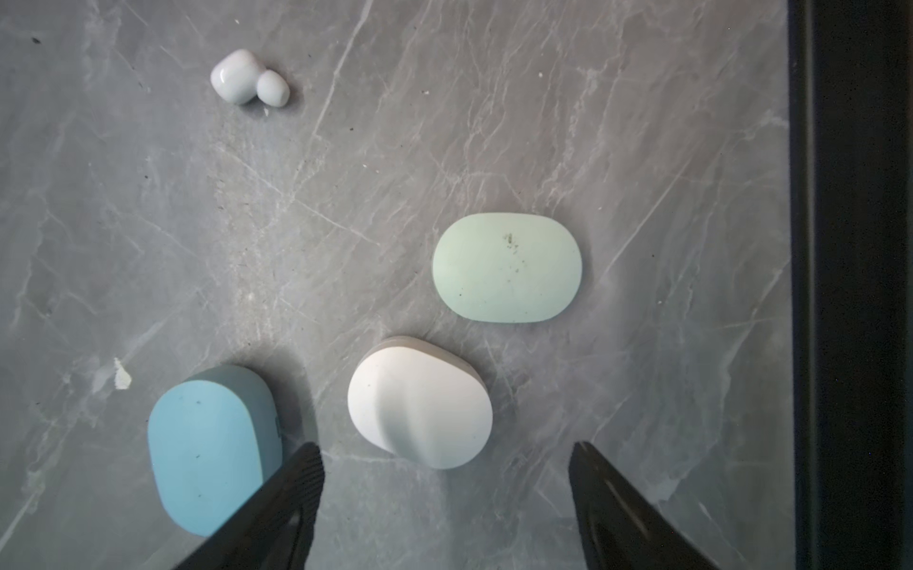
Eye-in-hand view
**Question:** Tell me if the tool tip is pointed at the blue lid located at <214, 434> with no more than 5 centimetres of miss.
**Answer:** No.

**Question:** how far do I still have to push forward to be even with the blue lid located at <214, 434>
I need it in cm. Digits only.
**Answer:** 2.2

